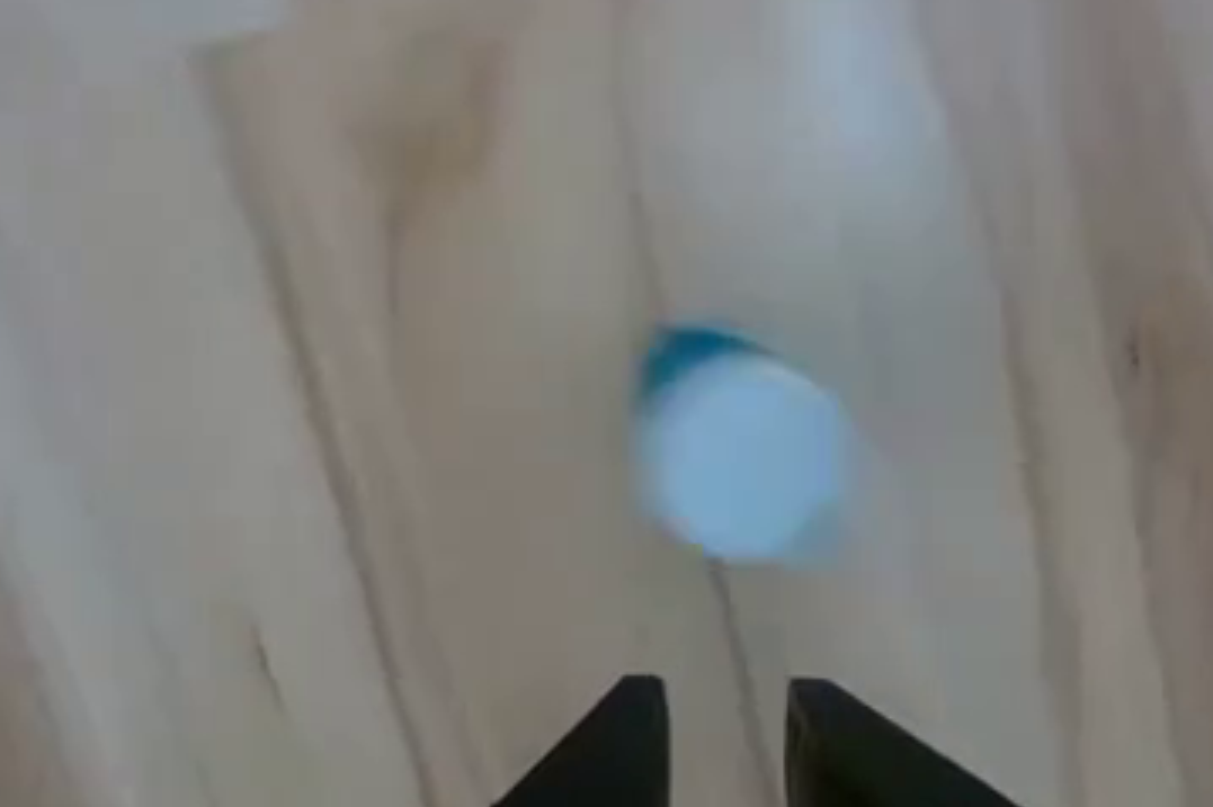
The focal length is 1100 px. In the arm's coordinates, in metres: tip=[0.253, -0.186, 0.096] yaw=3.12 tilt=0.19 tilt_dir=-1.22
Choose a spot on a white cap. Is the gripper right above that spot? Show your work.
White cap: at (745, 457)
Spot straight below the gripper: (714, 530)
Offset right in the picture ≈ 0.001 m
Offset up in the picture ≈ 0.025 m
Picture right, in the arm's axes = (cos(yaw), sin(yaw)) = (cos(3.12), sin(3.12)) = (-1.000, 0.022)
Picture up, in the arm's axes = (-sin(yaw), cos(yaw)) = (-0.022, -1.000)
Move = offset right × picture right + offset up × picture up = 0.001 × (-1.000, 0.022) + 0.025 × (-0.022, -1.000) = (-0.002, -0.025) m
New position = tip + move = (0.253, -0.186) + (-0.002, -0.025) = (0.251, -0.211) m
Distance to move = √((-0.002)² + (-0.025)²) = 0.025 m
Lined up (within 0.02 m)? 0.025 ≥ 0.02, so no
